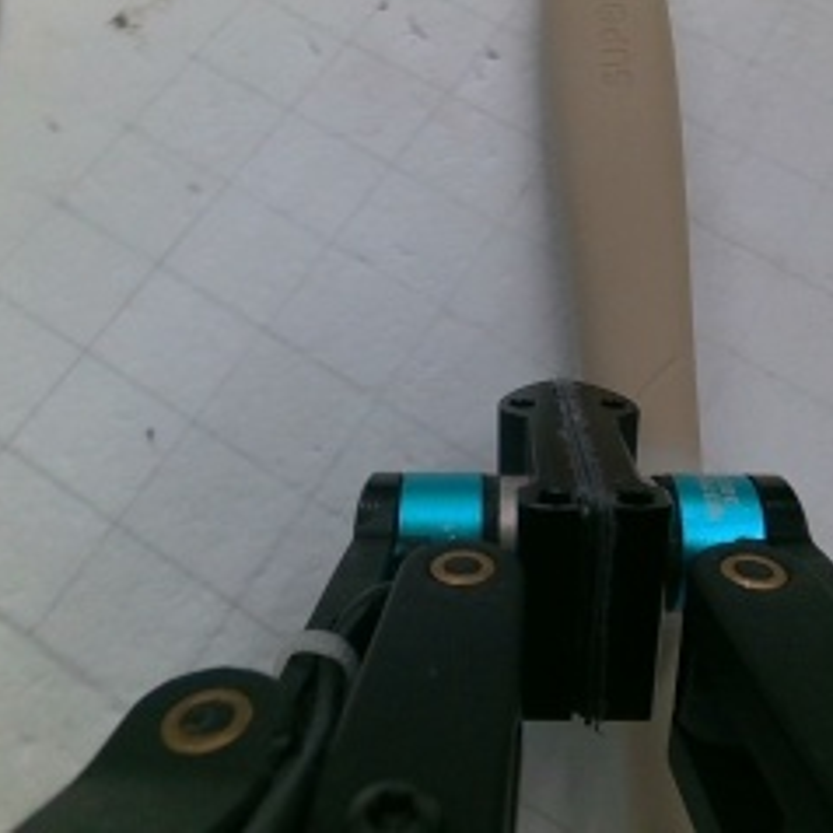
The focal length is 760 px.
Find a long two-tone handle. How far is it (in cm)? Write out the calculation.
Location: (614, 68)
Opposite edges: (572, 236), (687, 228)
Apparent span = √((687 - 572)² + (236 - 228)²) = 115 px
Physical span ≈ 2.0 cm
Distance = focal length × physical span / apparent span = 760 × 2.0 / 115 = 13.2 cm
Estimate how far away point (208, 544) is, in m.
0.119
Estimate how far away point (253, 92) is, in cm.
14.7
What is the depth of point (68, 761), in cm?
10.8
